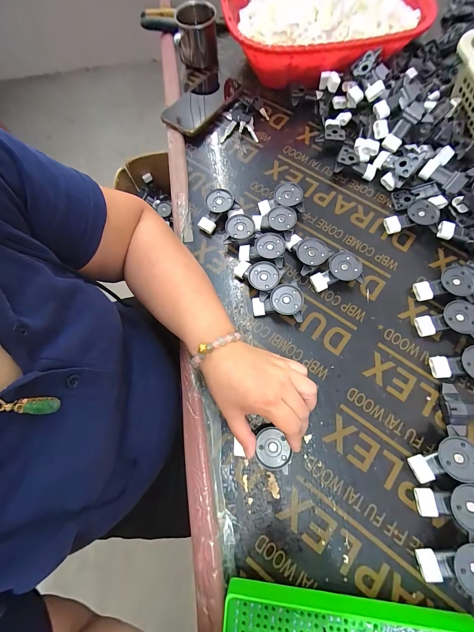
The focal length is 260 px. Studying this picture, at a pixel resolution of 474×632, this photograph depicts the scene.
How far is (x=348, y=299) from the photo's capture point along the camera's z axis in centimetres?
37.7

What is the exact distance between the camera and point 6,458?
0.177 m

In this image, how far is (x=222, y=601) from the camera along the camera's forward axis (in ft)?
0.879

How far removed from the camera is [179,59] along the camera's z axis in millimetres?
545

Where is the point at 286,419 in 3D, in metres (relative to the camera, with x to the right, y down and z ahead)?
(0.050, 0.104, 0.264)

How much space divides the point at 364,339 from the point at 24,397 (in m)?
0.370

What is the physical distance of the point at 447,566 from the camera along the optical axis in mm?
265

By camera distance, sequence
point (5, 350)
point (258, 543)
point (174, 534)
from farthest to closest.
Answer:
point (174, 534)
point (258, 543)
point (5, 350)

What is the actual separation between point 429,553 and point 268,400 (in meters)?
0.237

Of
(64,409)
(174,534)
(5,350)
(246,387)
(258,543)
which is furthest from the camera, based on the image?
(174,534)

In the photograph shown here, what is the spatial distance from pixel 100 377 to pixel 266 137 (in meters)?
0.478

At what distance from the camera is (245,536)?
0.964 ft

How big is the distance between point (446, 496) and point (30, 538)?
38.7 centimetres

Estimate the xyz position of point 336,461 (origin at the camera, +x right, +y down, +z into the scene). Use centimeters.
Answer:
(11.9, 17.4, 31.4)

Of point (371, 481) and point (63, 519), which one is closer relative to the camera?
point (63, 519)

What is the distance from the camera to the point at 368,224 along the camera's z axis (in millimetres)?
411

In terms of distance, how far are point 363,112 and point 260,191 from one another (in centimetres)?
22.3

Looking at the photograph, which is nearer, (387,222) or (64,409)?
(64,409)

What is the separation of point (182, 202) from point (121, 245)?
0.462 ft

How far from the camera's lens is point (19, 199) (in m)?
0.214

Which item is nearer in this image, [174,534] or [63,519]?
[63,519]

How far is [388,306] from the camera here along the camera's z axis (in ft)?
1.219

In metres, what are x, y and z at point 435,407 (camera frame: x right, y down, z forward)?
(0.248, 0.114, 0.328)
